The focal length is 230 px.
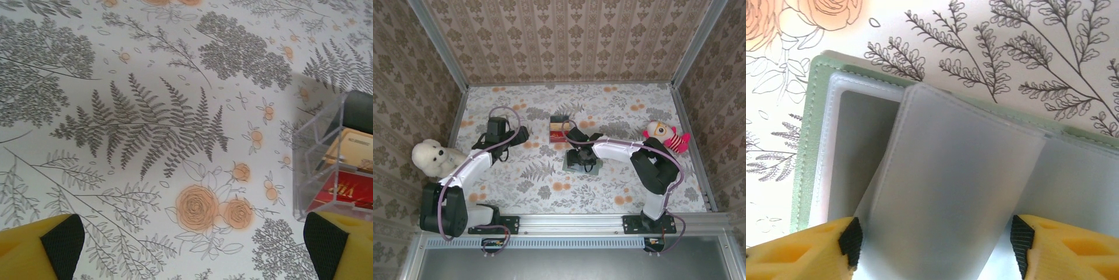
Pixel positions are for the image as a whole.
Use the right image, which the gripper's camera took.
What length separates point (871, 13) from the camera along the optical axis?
8.7 centimetres

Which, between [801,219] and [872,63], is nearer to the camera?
[872,63]

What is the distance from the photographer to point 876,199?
93 mm

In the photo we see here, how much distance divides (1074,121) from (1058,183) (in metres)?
0.025

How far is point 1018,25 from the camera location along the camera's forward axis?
8.0 centimetres

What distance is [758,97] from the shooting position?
0.101m

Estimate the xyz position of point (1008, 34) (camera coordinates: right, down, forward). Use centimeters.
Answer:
(2.7, -3.8, 8.2)

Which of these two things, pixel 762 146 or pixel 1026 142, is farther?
pixel 762 146

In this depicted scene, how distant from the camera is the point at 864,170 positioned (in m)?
0.101

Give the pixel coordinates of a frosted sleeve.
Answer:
(950, 186)

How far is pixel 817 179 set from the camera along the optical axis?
10.5 centimetres

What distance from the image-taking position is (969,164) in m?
0.084

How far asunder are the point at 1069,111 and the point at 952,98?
0.044m

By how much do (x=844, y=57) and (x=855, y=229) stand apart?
0.068 meters

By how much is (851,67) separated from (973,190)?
0.225 ft

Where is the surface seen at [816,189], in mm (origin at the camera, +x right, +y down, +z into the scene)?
(-56, 23, 107)

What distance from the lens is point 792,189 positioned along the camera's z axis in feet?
0.356

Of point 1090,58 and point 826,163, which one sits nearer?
point 1090,58

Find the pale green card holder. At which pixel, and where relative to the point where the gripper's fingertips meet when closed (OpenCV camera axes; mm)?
(804,145), offset (-60, -33, 9)
